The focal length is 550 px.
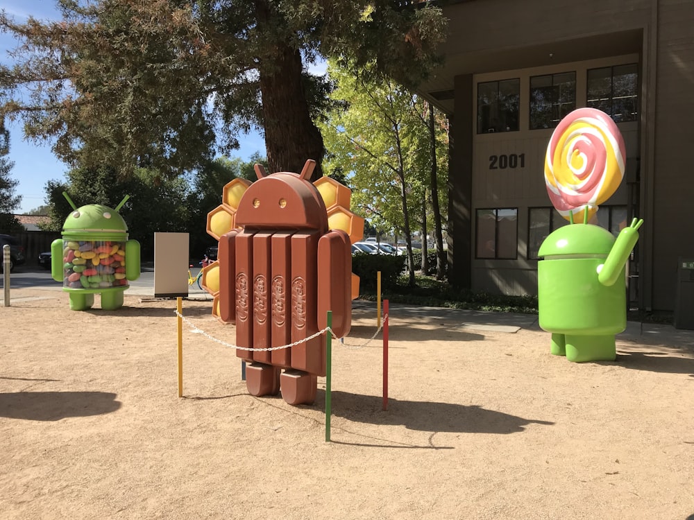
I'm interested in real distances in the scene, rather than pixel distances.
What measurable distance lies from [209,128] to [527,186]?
955cm

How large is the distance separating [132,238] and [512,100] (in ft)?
89.3

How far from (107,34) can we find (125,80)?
1.08 meters

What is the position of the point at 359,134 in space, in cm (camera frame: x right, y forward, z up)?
(58, 2462, 564)

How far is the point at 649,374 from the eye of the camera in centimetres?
708

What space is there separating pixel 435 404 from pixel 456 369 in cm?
167

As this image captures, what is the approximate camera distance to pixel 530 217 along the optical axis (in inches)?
655

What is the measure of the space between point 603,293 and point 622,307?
378 millimetres

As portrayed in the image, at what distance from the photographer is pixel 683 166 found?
1335cm

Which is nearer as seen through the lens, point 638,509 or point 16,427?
point 638,509

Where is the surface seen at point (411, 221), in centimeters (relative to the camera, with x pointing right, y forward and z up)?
(333, 2836, 200)

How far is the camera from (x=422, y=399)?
5.89 metres

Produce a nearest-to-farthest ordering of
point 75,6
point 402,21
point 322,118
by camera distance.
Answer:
point 402,21 → point 75,6 → point 322,118

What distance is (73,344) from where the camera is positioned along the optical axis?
855cm

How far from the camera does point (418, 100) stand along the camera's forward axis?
2397cm

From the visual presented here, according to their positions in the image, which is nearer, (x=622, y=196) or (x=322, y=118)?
(x=622, y=196)

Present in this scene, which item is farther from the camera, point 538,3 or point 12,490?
point 538,3

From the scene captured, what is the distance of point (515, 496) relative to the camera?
11.8 feet

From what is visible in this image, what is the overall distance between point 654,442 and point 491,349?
3974 mm

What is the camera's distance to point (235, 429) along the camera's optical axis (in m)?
4.85

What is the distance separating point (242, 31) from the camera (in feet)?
45.2

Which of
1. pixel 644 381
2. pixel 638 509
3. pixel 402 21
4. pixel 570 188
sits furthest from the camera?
pixel 402 21

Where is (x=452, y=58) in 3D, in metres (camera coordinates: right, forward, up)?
(3.10, 16.02, 5.90)
